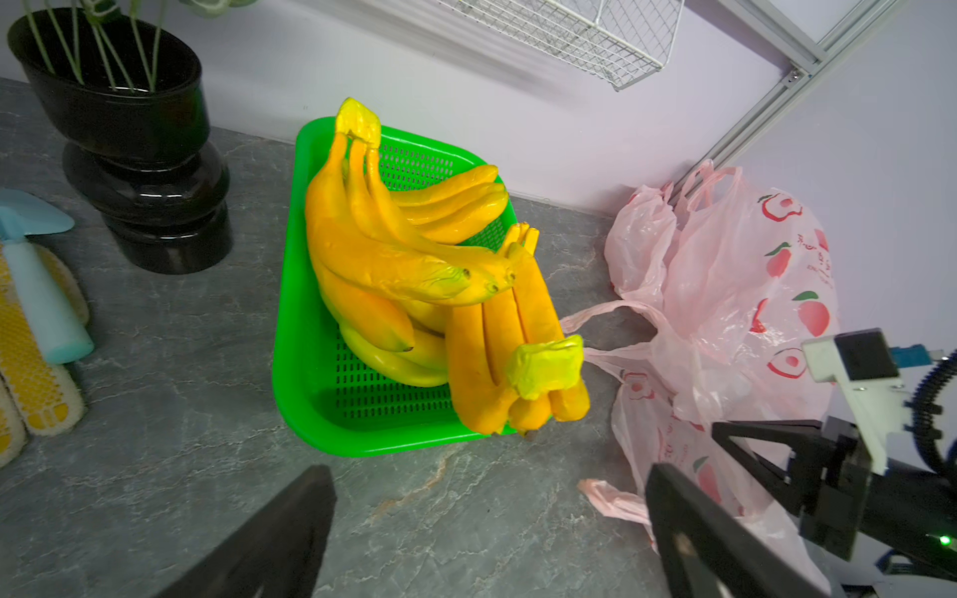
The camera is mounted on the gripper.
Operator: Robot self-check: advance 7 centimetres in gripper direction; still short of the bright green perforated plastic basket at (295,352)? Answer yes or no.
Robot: yes
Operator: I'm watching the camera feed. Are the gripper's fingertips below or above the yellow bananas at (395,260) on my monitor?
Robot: below
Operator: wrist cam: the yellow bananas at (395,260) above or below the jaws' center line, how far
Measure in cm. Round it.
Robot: 1 centimetre up
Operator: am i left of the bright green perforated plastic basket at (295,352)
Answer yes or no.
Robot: no
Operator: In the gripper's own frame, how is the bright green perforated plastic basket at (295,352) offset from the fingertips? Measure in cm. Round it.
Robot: 14 centimetres to the left; 6 centimetres down; 15 centimetres forward
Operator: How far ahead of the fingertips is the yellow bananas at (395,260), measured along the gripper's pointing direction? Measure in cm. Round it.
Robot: approximately 14 centimetres
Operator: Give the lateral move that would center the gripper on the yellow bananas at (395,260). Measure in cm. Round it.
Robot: 6 centimetres to the left
